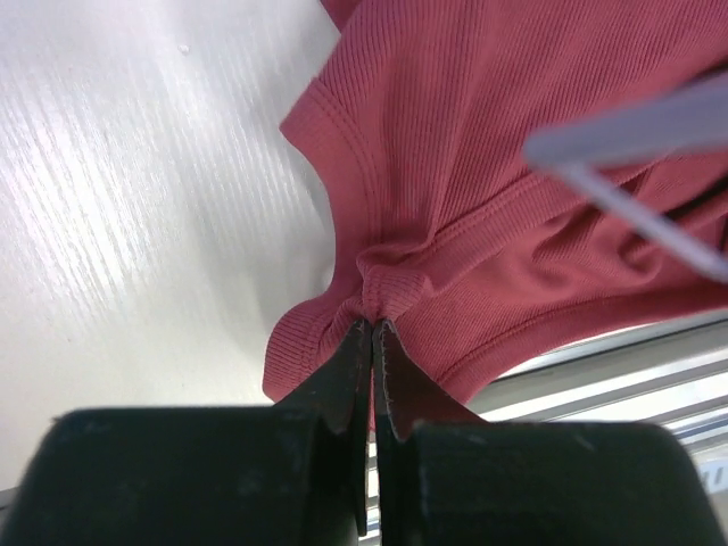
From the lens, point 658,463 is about 3.1 centimeters away.
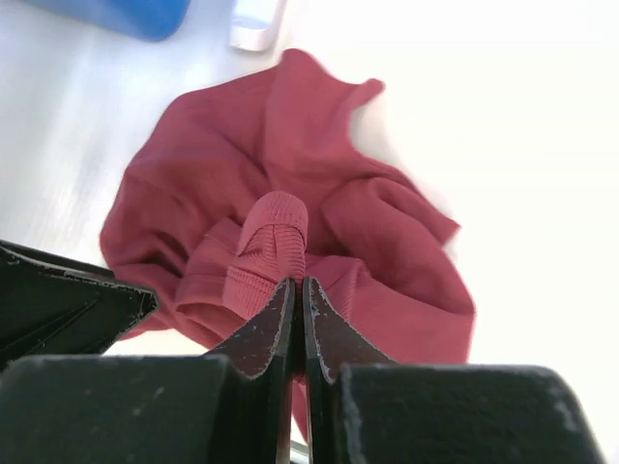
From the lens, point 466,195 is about 26.7 centimeters away.
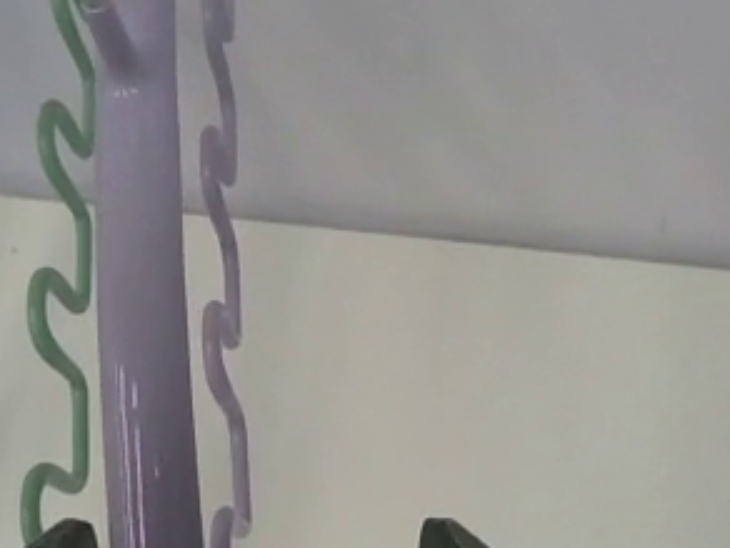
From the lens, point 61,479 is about 60.0 centimeters away.
